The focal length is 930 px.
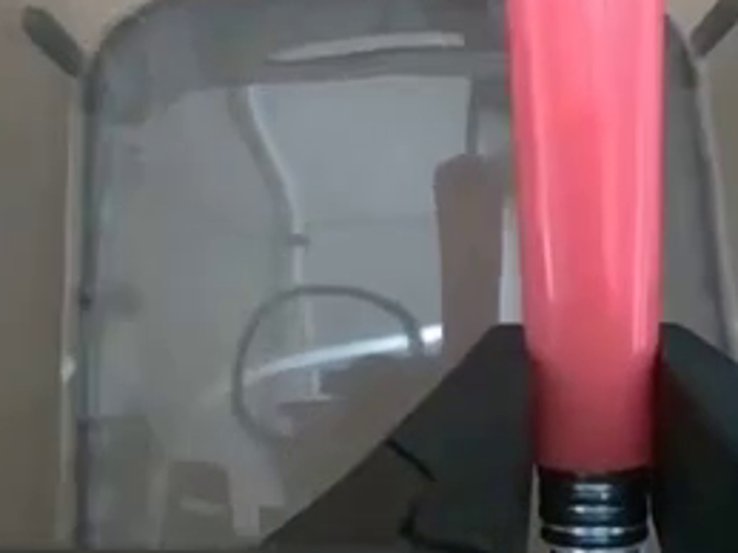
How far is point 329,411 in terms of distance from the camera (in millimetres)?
173

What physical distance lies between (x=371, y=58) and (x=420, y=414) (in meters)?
0.117

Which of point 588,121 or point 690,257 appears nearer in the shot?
point 588,121

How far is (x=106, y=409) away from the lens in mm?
175

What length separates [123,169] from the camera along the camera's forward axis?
18.2cm

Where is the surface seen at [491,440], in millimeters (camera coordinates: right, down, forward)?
(10, 13, 75)

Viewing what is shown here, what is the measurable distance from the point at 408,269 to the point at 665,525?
9.2cm

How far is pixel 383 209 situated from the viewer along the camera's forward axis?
179 millimetres

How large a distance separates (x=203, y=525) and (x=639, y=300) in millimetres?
106

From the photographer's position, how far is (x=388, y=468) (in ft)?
0.233

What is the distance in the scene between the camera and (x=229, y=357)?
0.577 feet

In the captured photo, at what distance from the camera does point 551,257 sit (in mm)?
90

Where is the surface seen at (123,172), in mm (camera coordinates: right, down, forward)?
(-46, -20, 182)

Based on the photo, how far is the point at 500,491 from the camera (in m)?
0.067

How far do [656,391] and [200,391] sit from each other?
0.338 ft

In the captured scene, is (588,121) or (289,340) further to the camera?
(289,340)

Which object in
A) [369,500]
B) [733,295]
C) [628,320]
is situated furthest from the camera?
[733,295]

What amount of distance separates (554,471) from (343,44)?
116 mm

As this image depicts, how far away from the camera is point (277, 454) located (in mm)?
172

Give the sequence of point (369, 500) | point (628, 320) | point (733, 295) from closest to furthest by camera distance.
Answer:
point (369, 500) → point (628, 320) → point (733, 295)

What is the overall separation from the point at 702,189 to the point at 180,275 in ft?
0.335

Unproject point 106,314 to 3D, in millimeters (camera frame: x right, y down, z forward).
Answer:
(-47, 7, 178)
